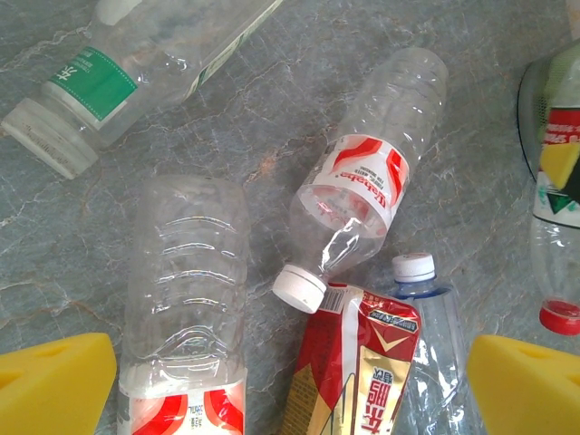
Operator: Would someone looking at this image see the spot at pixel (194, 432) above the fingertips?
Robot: No.
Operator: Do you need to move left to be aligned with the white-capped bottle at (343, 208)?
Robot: No.
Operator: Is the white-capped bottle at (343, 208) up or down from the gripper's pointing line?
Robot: Down.
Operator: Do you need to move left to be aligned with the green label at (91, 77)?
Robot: Yes.
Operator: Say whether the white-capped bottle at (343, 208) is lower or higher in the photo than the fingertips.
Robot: Higher.
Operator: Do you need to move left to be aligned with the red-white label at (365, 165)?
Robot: No.
